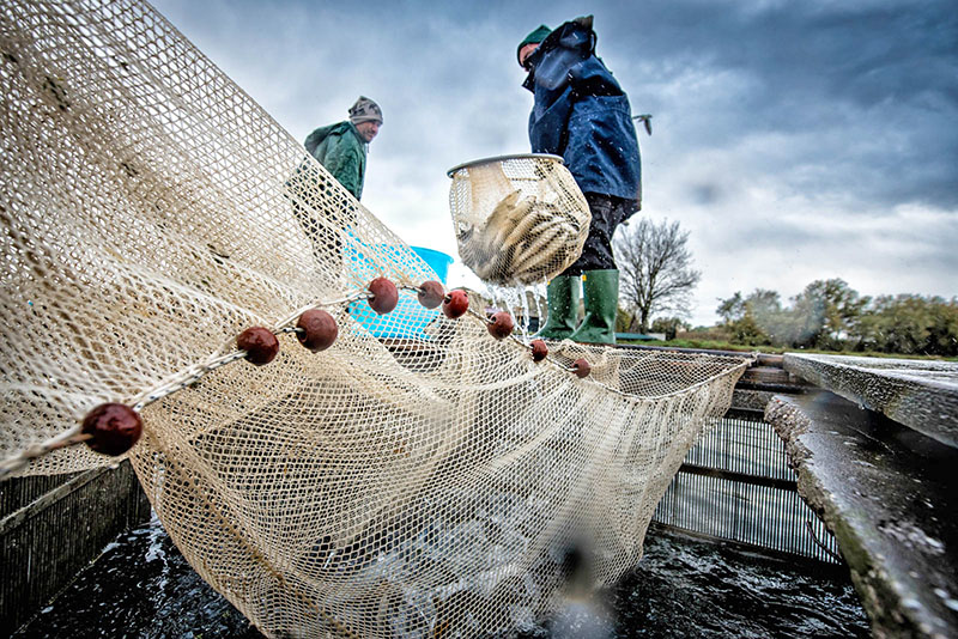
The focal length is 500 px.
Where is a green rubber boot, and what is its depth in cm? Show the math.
Pixel: (599, 308)
Opposite edges: (593, 342), (605, 271)
Apparent size = √((605 - 593)² + (342 - 271)²) = 72 px
Physical size ≈ 40.9 cm
Distance = focal length · physical size / apparent size = 500 · 40.9 / 72 = 284.0 cm
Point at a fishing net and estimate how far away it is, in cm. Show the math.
Pixel: (517, 218)
Opposite edges: (449, 194), (584, 241)
Apparent size = √((584 - 449)² + (241 - 194)²) = 143 px
Physical size ≈ 58.7 cm
Distance = focal length · physical size / apparent size = 500 · 58.7 / 143 = 205.2 cm
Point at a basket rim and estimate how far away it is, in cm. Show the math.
Pixel: (502, 159)
Opposite edges: (446, 171), (561, 156)
Apparent size = √((561 - 446)² + (171 - 156)²) = 116 px
Physical size ≈ 47.7 cm
Distance = focal length · physical size / apparent size = 500 · 47.7 / 116 = 205.6 cm
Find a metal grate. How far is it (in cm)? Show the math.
Pixel: (744, 491)
Opposite edges: (689, 452), (840, 560)
Apparent size = √((840 - 689)² + (560 - 452)²) = 186 px
Physical size ≈ 85.9 cm
Distance = focal length · physical size / apparent size = 500 · 85.9 / 186 = 230.9 cm
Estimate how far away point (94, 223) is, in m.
0.911
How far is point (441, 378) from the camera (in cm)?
128.2
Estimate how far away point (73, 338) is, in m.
0.882
